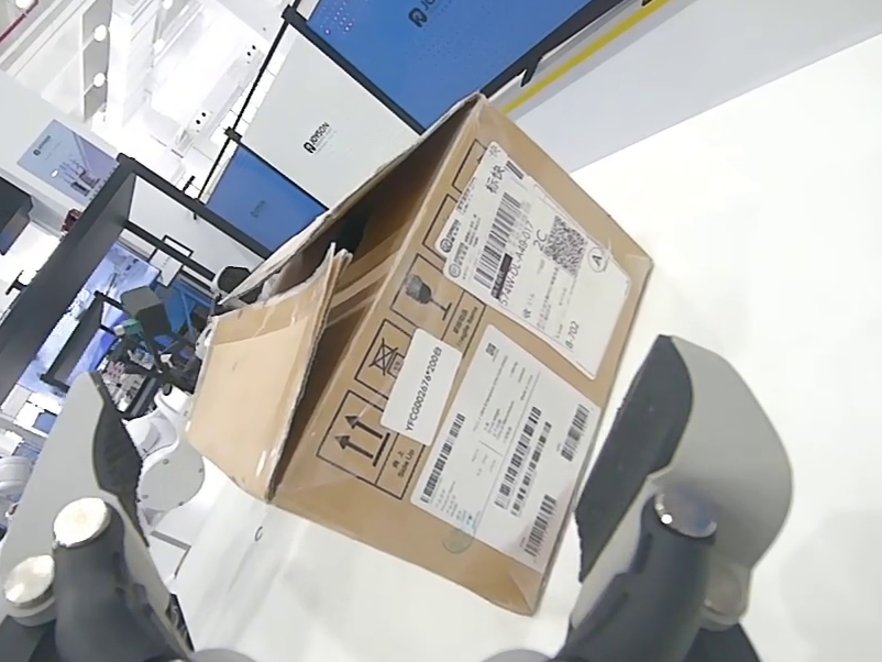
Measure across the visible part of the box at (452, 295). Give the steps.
Real size ≈ 23.3 cm
Opposite edges: (345, 536), (525, 134)
Size in the image = √((525 − 345)² + (536 − 134)²) = 440 px
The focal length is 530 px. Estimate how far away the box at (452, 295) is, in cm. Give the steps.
Distance = focal length × real size ÷ size in the image = 530 × 23.3 ÷ 440 = 28.1 cm
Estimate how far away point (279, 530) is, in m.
0.613
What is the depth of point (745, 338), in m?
0.264
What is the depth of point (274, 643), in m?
0.493
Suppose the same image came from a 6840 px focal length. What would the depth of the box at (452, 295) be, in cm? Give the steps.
Distance = focal length × real size ÷ size in the image = 6840 × 23.3 ÷ 440 = 362.2 cm
